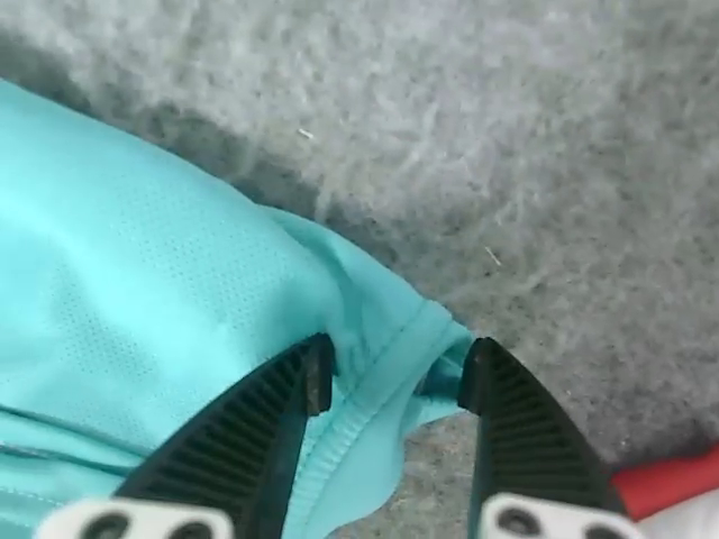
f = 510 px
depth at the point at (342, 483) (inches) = 5.3
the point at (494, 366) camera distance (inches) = 4.6
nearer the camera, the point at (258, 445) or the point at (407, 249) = point at (258, 445)
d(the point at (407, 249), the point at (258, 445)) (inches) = 2.4
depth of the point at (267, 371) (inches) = 4.5
